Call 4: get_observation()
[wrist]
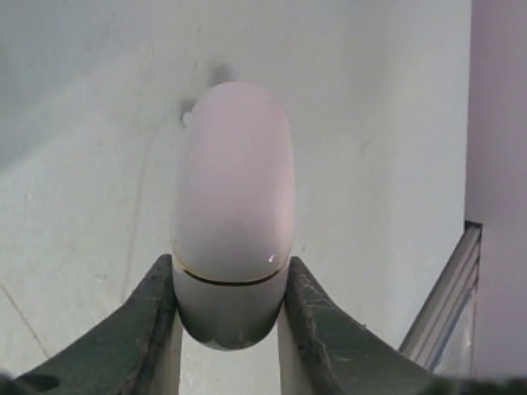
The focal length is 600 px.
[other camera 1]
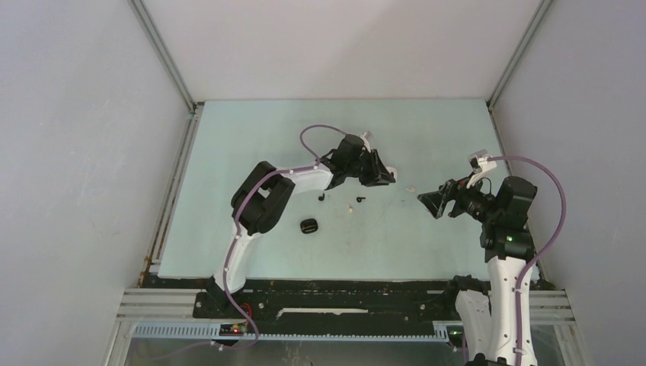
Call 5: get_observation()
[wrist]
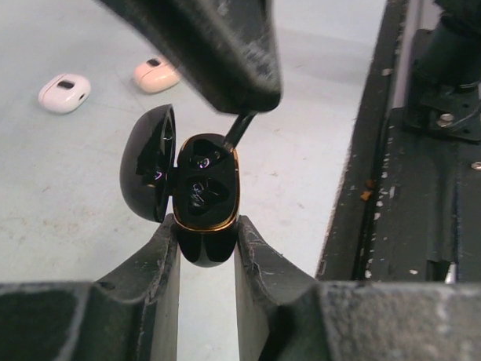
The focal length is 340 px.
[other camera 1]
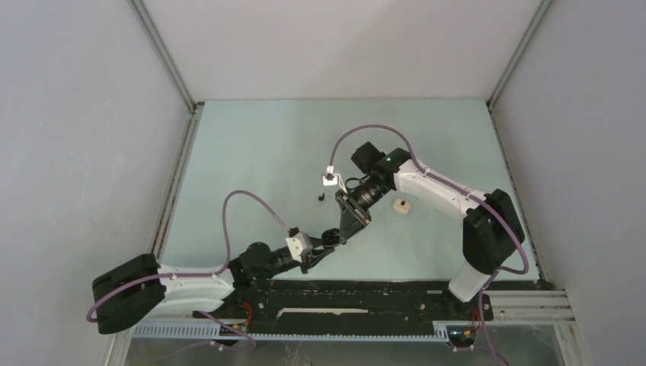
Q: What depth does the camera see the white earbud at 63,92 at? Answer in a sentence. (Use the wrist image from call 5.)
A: That's 35.8 cm.
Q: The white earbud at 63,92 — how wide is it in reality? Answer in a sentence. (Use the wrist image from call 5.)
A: It's about 5.4 cm across.
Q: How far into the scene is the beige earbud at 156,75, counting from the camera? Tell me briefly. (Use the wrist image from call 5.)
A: Approximately 37.5 cm.
